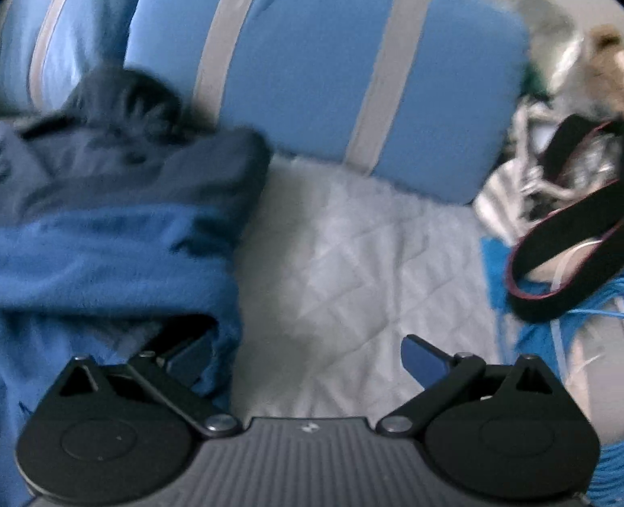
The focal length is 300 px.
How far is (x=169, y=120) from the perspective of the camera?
321mm

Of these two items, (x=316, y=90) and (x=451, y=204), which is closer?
(x=316, y=90)

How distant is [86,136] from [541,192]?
2.000 ft

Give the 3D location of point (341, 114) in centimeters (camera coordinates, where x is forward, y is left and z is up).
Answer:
(35.3, -3.8, 17.9)

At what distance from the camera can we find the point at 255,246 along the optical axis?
264 mm

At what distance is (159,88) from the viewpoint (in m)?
0.30

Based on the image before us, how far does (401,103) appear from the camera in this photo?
0.34m

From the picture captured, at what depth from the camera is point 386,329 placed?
242 millimetres

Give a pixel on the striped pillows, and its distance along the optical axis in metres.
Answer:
(310, 84), 0.334 metres

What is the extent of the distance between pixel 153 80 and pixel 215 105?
97mm

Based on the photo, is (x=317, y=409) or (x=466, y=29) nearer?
(x=317, y=409)

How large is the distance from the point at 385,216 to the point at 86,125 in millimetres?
425

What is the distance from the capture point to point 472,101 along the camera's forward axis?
1.052 feet

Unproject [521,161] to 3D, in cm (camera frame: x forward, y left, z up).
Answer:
(31.3, -28.0, 12.4)

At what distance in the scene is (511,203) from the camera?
1.102ft

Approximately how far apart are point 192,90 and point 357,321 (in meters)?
0.36

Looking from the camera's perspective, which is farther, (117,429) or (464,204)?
(464,204)

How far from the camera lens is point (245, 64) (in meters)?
0.32
